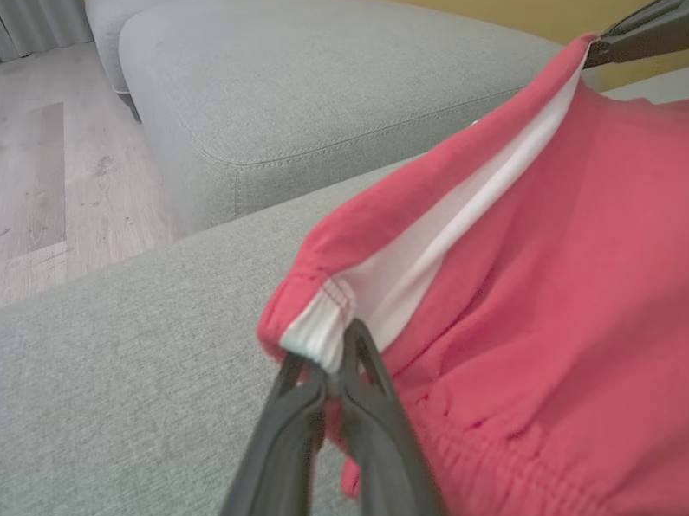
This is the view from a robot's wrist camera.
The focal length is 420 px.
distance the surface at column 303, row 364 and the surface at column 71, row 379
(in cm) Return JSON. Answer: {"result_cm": 14.1}
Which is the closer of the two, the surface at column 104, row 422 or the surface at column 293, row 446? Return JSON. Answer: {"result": "surface at column 293, row 446"}
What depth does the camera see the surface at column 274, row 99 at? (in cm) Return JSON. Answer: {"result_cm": 48.7}
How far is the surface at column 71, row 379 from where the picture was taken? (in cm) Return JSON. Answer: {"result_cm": 17.2}
